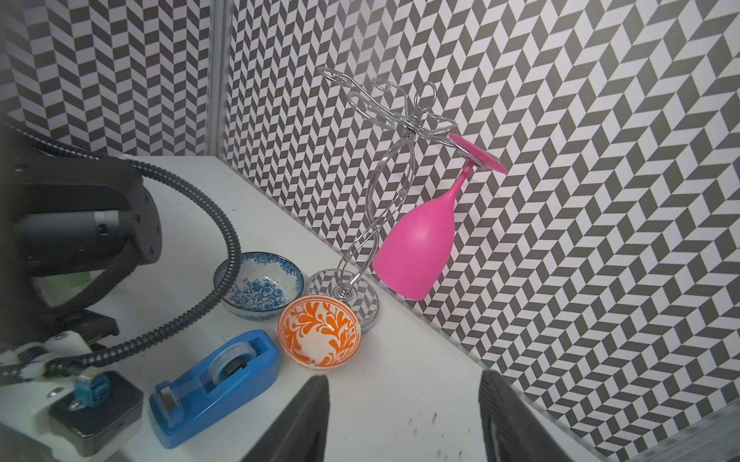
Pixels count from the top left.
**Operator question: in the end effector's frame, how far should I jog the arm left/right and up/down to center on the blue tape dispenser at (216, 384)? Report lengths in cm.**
left 19 / down 17

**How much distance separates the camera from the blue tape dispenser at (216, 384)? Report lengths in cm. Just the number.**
28

